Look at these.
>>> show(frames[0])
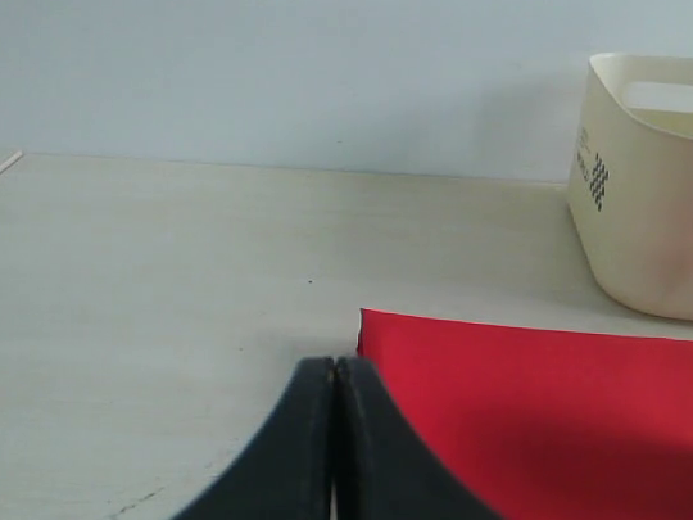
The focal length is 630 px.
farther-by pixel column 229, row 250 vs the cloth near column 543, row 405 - 6.0 inches
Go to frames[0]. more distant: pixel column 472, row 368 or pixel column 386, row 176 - pixel column 386, row 176
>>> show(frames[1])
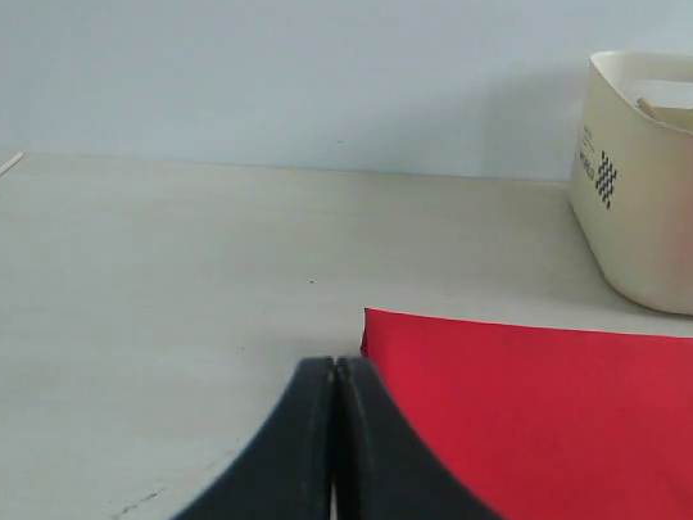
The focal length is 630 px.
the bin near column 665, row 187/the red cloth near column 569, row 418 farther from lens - the bin
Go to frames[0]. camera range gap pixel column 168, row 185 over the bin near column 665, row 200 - 8.4 inches
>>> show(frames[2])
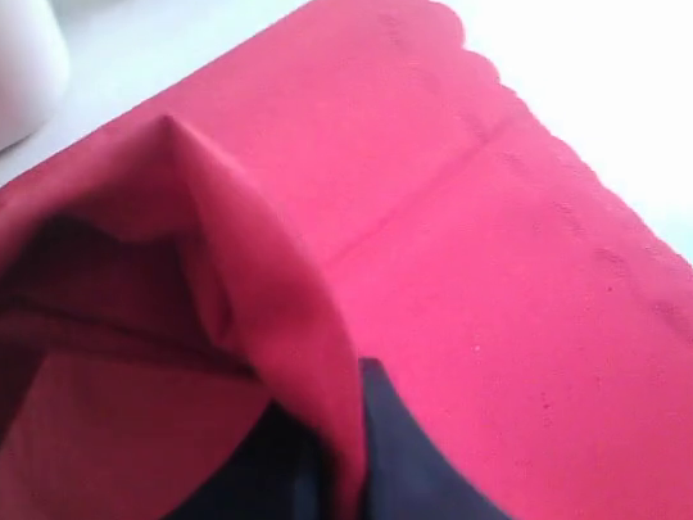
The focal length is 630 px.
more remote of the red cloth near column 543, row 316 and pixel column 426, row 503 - the red cloth near column 543, row 316
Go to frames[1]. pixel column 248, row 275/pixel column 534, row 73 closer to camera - pixel column 248, row 275
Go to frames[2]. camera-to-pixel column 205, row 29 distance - 14.7 inches
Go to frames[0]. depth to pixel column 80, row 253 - 20.5 inches
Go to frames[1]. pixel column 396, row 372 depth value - 14.9 inches
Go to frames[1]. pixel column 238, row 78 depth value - 24.4 inches
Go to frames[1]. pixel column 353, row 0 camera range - 22.6 inches
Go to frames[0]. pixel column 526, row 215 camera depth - 24.3 inches
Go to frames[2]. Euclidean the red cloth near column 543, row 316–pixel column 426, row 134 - 4.6 inches
